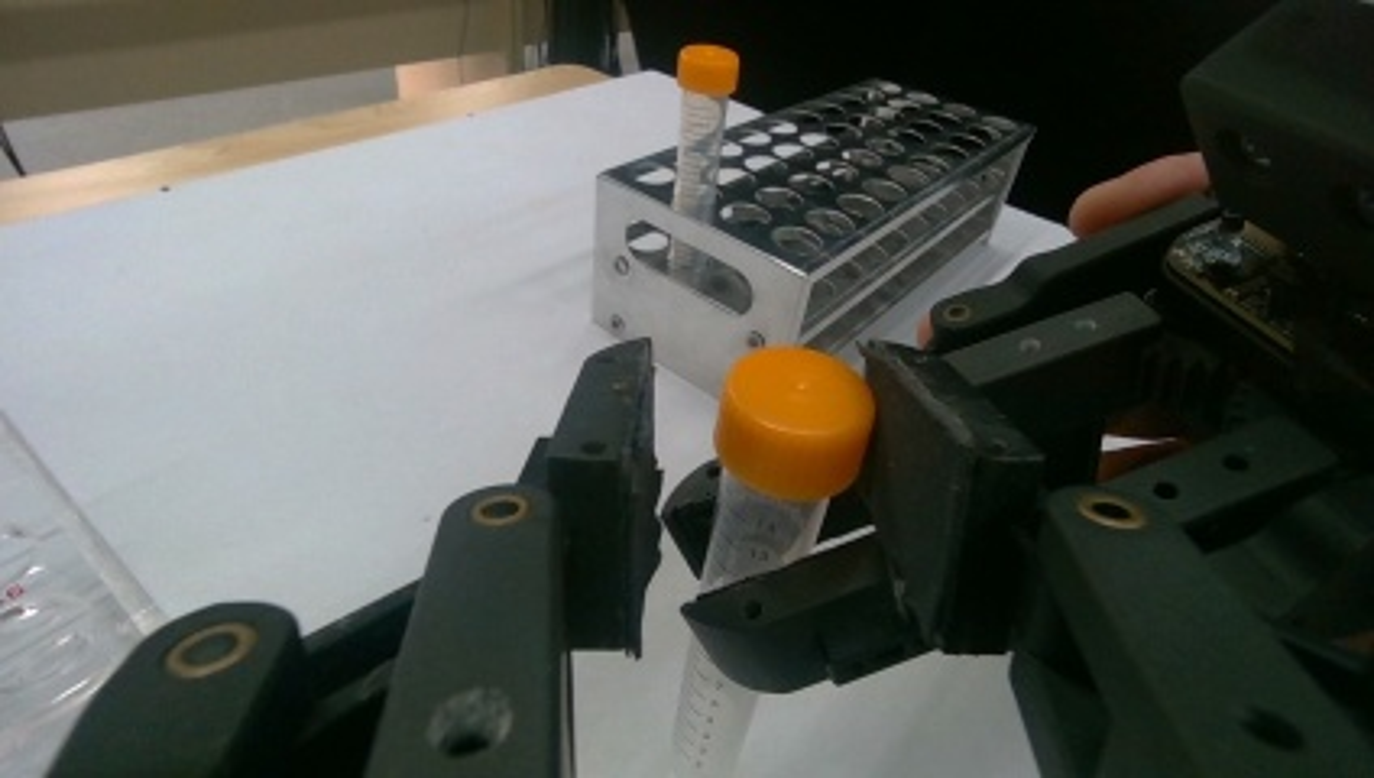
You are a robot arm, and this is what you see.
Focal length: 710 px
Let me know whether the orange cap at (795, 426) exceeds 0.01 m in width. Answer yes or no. yes
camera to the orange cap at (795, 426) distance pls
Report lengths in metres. 0.091 m or so.
